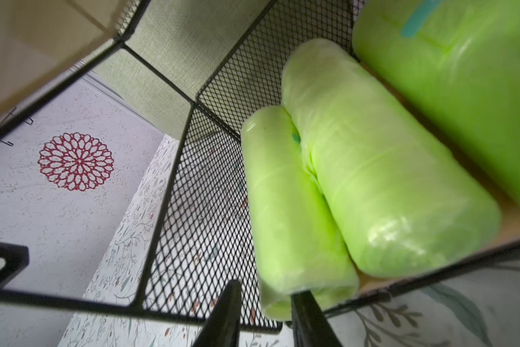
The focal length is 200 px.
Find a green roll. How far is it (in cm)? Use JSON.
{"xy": [415, 215], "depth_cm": 5.7}
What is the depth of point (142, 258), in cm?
36.0
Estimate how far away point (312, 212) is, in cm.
9.4
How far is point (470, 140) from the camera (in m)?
0.074
